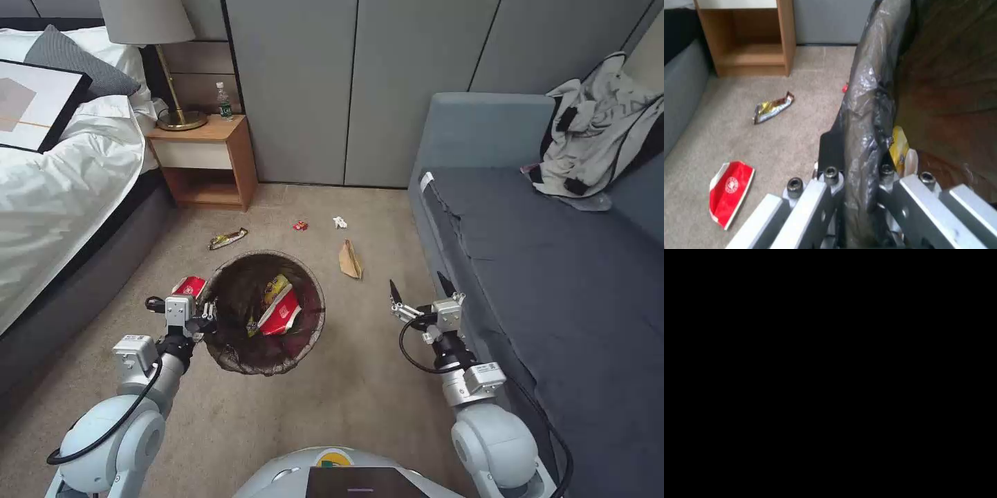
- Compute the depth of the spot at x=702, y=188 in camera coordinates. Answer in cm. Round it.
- 60cm
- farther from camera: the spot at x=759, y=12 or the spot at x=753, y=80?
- The spot at x=759, y=12
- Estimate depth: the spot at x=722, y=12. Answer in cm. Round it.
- 101cm
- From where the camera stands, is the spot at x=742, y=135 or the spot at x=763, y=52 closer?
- The spot at x=742, y=135
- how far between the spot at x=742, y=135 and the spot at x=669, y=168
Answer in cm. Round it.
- 24cm
